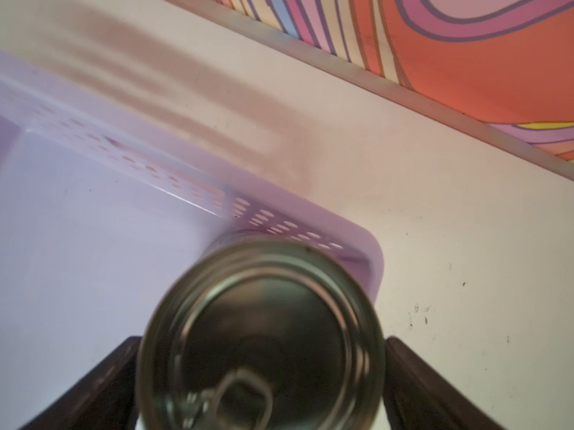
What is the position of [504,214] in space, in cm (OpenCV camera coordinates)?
(23.1, 0.0, 27.8)

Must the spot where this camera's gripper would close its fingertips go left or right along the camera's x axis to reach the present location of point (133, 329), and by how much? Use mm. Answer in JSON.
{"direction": "left", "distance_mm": 104}

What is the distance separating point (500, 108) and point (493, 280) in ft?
0.574

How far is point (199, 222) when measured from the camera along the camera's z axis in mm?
187

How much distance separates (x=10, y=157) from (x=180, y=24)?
161 millimetres

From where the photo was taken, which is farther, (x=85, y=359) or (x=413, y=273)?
(x=413, y=273)

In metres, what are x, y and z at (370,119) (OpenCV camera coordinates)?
(0.079, -0.087, 0.242)

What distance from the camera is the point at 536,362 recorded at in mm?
272

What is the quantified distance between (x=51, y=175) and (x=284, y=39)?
0.226 metres

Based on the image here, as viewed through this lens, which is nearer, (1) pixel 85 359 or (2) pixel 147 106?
(1) pixel 85 359

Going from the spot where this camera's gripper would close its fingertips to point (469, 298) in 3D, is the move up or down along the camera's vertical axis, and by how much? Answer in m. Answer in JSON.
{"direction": "down", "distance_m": 0.027}

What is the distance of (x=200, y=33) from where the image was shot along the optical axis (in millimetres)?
204

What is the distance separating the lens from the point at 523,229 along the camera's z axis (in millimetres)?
284

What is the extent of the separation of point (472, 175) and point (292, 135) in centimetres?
20.0

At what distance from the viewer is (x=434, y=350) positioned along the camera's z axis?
0.783 ft

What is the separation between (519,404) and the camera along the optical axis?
261 mm

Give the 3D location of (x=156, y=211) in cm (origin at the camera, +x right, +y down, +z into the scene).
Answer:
(-10.0, -0.2, 17.7)

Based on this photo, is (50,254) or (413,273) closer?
(50,254)

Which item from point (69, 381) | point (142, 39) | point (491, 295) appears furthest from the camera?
point (491, 295)

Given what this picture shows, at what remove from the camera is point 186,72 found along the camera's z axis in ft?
0.642

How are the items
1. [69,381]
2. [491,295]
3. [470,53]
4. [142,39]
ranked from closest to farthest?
[69,381], [142,39], [470,53], [491,295]

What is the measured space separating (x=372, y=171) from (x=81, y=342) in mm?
266

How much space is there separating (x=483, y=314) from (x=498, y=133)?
0.186 metres

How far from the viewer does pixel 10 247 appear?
5.85 inches

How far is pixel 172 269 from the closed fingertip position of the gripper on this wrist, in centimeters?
11.6

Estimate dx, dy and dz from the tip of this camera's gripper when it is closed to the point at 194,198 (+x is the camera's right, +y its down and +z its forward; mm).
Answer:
(-65, -62, 84)

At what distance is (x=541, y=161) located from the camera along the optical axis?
309mm
